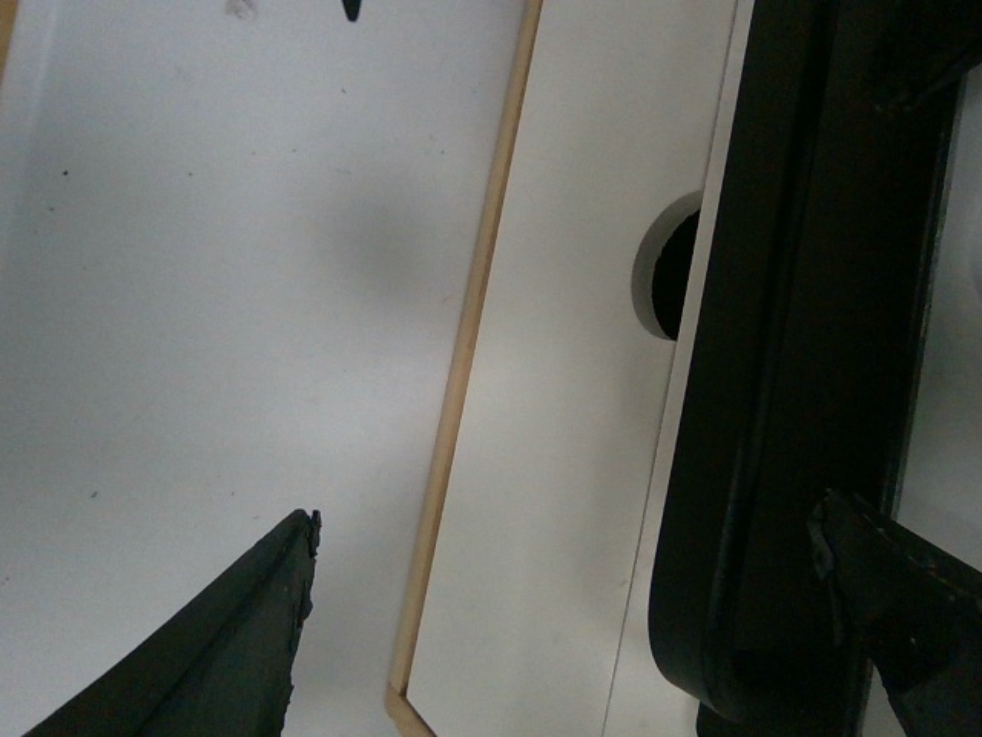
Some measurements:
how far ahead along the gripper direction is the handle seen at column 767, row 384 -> Approximately 8 millimeters
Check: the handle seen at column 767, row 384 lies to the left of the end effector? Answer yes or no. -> No
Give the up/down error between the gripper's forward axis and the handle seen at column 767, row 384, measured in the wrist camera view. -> 20 millimeters up
